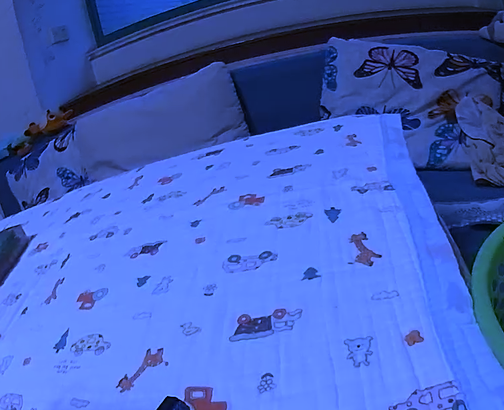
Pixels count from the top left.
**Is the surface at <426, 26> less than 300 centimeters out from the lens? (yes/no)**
Yes.

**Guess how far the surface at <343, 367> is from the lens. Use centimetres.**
About 24.8 centimeters.

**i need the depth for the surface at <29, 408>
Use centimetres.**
About 30.3 centimeters.

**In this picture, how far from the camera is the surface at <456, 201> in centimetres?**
About 93.0 centimeters.

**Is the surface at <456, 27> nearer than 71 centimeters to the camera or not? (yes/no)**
No.

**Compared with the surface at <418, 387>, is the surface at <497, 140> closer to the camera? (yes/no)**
No.

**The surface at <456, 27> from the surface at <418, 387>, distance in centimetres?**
About 169.6 centimeters.

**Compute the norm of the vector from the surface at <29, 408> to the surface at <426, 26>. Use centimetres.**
About 176.6 centimeters.

